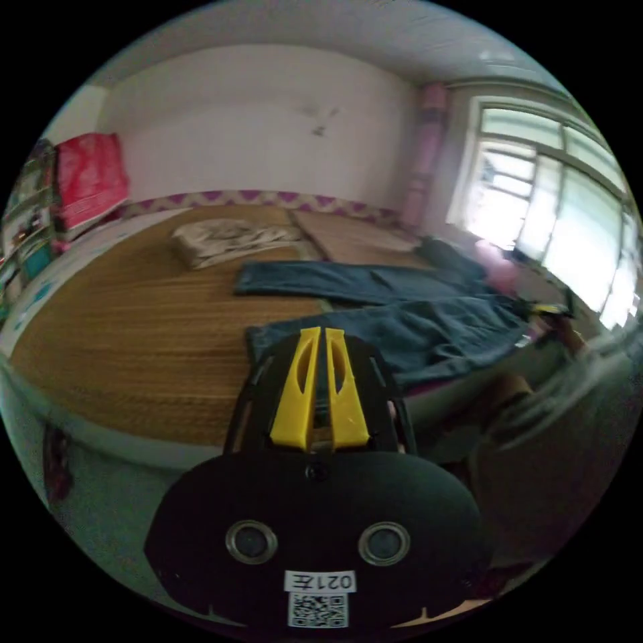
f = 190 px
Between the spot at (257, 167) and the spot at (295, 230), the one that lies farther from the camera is the spot at (257, 167).
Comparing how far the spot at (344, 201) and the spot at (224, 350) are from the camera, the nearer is the spot at (224, 350).
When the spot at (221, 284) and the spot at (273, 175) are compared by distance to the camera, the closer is the spot at (221, 284).
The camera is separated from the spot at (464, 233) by 1.42 m.
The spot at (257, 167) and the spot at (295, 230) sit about 1.31 m from each other.
